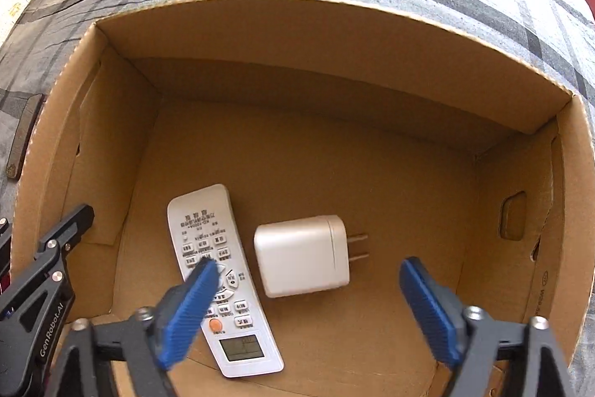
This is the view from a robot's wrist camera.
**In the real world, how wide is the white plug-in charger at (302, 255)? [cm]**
Around 5.3 centimeters

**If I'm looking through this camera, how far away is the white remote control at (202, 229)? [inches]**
Around 6.1 inches

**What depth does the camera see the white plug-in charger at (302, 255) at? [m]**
Around 0.146 meters

